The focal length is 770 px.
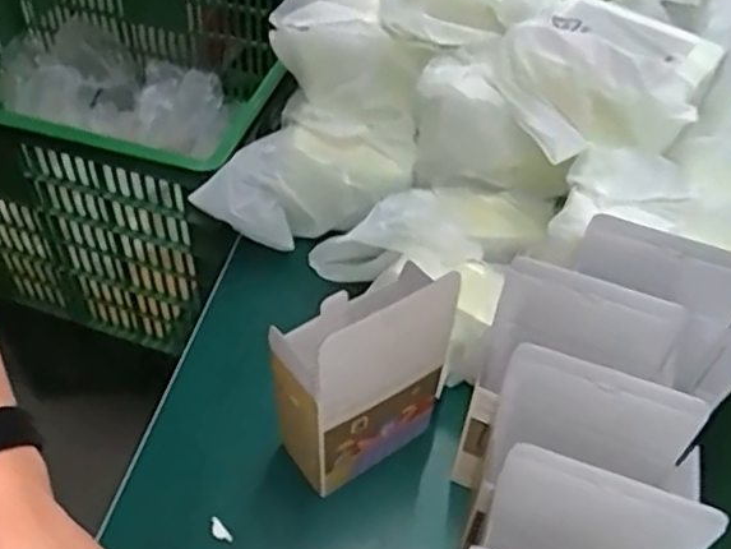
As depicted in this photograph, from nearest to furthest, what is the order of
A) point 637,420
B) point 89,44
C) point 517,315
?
1. point 637,420
2. point 517,315
3. point 89,44

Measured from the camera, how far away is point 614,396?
514 mm

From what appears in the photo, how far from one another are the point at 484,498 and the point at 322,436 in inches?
4.97

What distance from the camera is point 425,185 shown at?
2.610 ft

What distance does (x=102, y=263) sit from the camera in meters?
1.016

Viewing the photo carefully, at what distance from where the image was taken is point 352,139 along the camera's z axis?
0.800 metres

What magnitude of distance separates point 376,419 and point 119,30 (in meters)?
0.924

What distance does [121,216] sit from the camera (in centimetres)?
92.2

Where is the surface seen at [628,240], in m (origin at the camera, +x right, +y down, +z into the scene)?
(0.188, -0.026, 0.582)

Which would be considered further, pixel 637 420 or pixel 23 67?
pixel 23 67

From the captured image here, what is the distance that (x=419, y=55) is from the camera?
2.438 feet

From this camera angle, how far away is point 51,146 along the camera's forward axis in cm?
84.4

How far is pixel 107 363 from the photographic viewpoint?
3.782 feet

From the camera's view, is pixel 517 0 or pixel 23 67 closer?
pixel 517 0

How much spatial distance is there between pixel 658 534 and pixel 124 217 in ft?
2.234

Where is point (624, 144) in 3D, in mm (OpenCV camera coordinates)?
(207, -106, 644)

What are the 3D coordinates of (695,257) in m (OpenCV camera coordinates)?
(0.229, -0.013, 0.570)

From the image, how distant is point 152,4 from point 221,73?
156mm

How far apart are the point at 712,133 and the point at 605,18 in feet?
0.428

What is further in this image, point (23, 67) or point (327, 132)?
point (23, 67)

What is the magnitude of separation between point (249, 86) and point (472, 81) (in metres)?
0.645

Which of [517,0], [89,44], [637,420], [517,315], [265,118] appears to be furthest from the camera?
[89,44]

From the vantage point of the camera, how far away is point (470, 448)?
2.116ft
